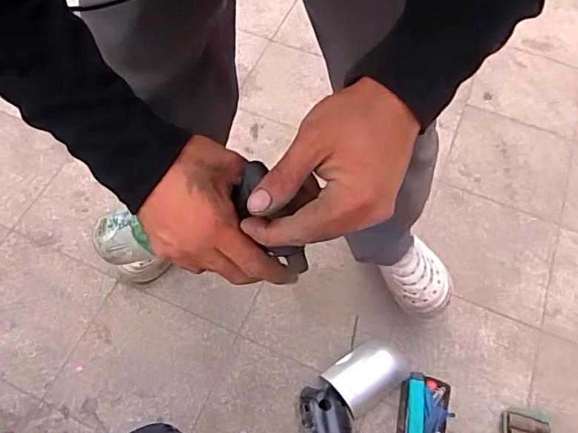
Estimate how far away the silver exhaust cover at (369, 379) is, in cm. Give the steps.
Edges: (340, 397), (395, 350)
Real span ≈ 15.1 cm
Span in pixels = √((395 - 340)² + (397 - 350)²) = 72 px
Focal length ≈ 480 px
Depth = focal length × real span / span in pixels = 480 × 15.1 / 72 = 100.7 cm
